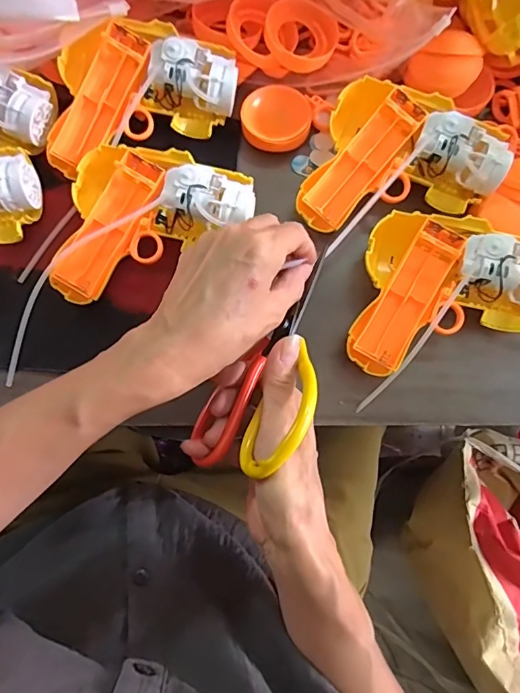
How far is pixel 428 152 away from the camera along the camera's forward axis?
350 millimetres

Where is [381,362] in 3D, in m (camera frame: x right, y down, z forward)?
(0.088, 0.012, 0.336)

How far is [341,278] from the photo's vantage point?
0.373 m

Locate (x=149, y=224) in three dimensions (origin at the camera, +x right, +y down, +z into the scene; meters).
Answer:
(-0.082, -0.091, 0.343)

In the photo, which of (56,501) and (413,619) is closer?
(56,501)

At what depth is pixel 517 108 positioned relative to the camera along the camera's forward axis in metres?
0.374

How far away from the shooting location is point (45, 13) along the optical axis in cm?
31.7

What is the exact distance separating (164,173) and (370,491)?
0.390 meters

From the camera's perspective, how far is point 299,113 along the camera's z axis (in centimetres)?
38.9

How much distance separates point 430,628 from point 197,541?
43.0cm

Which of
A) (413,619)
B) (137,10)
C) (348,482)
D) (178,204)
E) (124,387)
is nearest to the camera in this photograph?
(124,387)

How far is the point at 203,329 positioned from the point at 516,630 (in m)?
0.460

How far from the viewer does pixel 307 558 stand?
0.821 ft

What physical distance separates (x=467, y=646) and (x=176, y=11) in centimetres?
66.5

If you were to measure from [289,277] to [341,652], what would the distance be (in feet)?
0.735

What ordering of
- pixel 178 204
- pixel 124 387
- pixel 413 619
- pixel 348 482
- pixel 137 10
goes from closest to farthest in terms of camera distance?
1. pixel 124 387
2. pixel 178 204
3. pixel 137 10
4. pixel 348 482
5. pixel 413 619

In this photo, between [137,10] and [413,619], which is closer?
[137,10]

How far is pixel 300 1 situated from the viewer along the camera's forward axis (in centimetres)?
36.5

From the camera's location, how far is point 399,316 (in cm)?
34.1

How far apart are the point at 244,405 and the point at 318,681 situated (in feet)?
0.531

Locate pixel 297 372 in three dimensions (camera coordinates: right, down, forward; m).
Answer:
(0.023, 0.016, 0.283)

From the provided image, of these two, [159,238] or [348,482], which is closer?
[159,238]

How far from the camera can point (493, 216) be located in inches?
14.18
